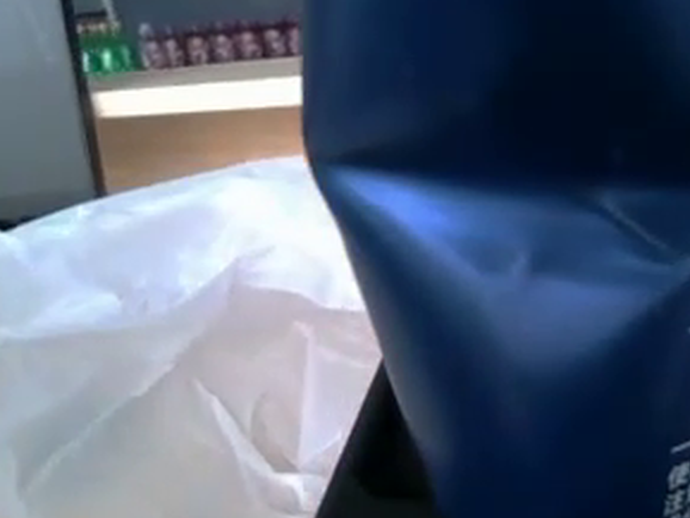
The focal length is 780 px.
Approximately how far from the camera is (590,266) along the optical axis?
0.164 ft

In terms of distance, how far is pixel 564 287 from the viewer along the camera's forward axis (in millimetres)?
51

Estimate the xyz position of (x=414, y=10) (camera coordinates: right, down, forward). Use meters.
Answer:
(0.004, -0.015, 0.048)

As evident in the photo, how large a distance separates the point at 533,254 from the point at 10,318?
0.774 ft

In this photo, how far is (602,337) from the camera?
5.1 centimetres

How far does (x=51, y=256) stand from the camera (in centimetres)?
26.7

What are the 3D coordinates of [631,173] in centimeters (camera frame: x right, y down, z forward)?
(1.9, -0.6, 4.9)

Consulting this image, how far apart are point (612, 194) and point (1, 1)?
613 millimetres

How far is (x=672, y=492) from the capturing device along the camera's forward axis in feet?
0.189

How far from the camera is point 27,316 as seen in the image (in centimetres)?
26.0

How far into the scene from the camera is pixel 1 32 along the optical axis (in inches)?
23.16

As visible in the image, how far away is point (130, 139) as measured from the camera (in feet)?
2.242

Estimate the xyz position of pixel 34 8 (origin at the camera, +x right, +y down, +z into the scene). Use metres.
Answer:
(-0.203, -0.168, 0.581)

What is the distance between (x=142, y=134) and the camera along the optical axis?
26.58 inches
